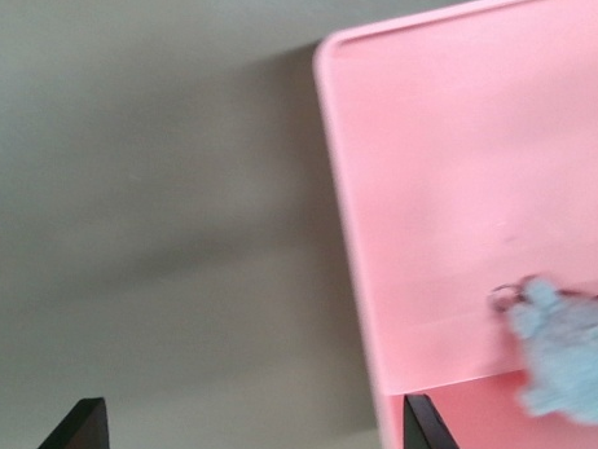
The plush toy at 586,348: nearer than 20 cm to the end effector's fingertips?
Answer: no
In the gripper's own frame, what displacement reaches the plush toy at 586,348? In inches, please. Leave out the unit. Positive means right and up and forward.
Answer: (8.7, -2.0, 6.9)
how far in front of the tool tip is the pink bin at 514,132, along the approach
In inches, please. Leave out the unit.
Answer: 7.6
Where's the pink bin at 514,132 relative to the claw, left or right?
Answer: right
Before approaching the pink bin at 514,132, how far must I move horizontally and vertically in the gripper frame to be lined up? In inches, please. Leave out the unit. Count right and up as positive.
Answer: (6.6, 3.9)
